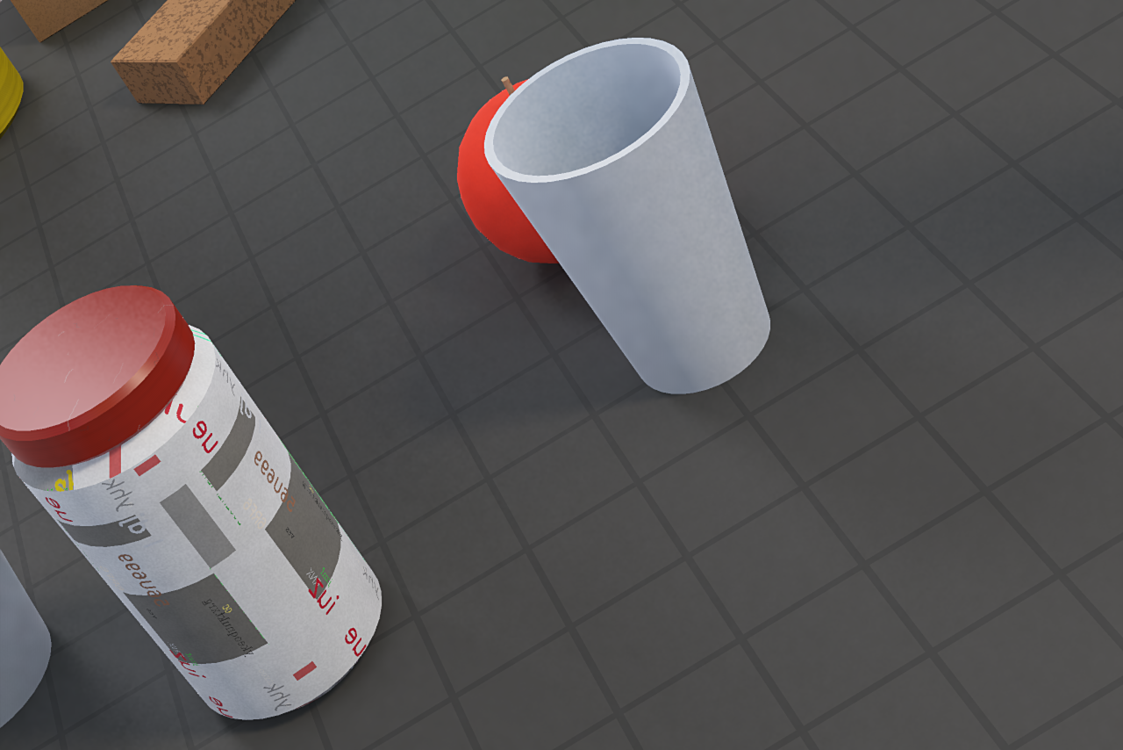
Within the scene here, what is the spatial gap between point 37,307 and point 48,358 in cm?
31.2

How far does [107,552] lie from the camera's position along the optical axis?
0.601 metres

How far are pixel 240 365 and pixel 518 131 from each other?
19.4 cm

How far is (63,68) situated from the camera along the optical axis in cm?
106.5

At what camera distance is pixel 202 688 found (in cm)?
64.5

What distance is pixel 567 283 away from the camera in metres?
0.755

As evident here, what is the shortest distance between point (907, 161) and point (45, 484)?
0.317 m

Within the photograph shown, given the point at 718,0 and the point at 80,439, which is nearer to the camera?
the point at 80,439

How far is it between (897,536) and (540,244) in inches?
7.57

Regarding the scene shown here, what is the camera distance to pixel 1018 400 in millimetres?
621

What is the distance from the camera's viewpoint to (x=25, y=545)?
0.775 m

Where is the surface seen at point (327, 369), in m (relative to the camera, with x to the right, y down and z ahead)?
(-0.087, -0.002, 0.778)

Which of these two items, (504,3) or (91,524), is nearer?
(91,524)

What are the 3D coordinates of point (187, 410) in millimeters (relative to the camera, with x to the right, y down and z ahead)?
(-105, 10, 585)

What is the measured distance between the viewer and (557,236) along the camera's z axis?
0.640 meters

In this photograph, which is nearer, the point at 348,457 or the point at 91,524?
the point at 91,524

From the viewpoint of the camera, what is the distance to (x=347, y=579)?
64.4cm

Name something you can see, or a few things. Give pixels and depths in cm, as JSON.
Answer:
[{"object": "cup", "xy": [636, 208], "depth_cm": 62.5}]
